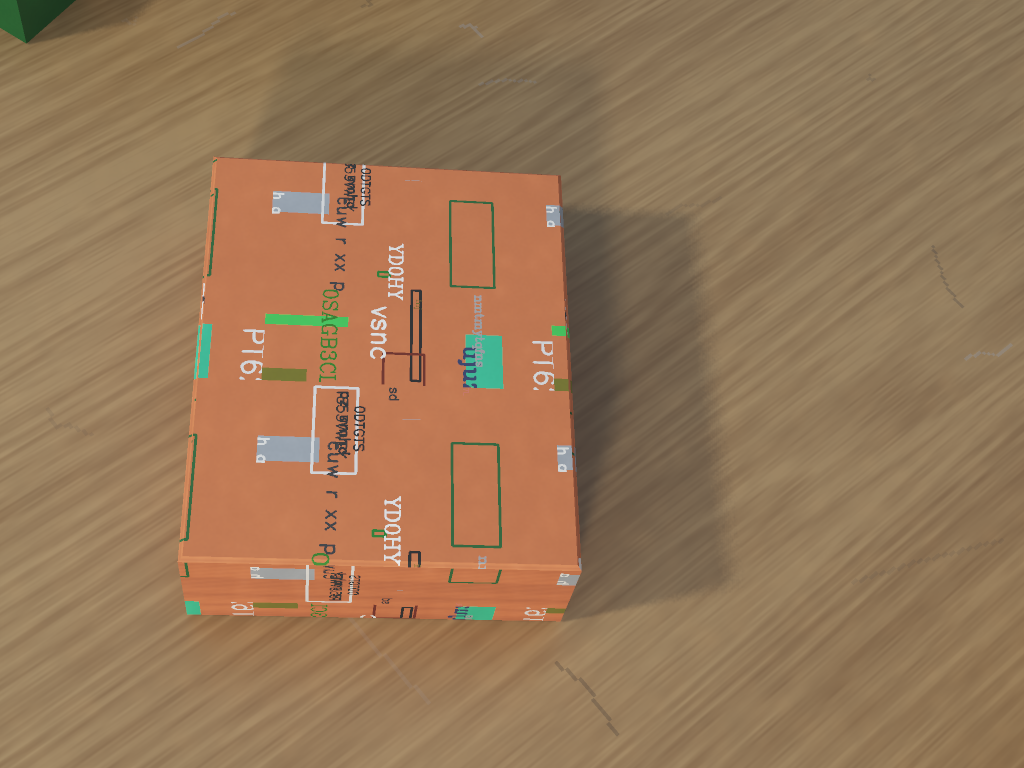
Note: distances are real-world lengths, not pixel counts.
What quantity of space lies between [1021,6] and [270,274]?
21.6 centimetres

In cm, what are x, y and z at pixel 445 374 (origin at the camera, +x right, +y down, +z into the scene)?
(-1.2, -0.2, 28.2)

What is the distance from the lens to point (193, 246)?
0.321 meters

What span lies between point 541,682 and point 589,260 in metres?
0.097

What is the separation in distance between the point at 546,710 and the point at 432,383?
0.211ft

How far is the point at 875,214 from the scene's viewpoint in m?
0.347

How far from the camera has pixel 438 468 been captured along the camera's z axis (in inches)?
10.72

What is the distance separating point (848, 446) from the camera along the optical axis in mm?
316

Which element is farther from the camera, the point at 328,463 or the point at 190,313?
the point at 190,313

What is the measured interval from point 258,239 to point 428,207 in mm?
34

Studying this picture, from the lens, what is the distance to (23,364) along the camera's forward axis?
302mm

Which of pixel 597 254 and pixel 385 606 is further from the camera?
pixel 597 254

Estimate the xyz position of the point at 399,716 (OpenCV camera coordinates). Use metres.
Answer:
(-0.021, 0.061, 0.276)

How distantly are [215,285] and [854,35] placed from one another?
0.180m

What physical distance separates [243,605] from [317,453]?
3.2 centimetres

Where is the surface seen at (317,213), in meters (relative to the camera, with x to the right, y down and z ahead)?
(-0.038, -0.033, 0.296)

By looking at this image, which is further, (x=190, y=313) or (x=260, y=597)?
(x=190, y=313)

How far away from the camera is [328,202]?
11.73 inches

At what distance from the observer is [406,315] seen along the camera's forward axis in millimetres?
287

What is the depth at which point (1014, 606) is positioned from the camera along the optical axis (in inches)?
11.91

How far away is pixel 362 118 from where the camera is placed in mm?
343
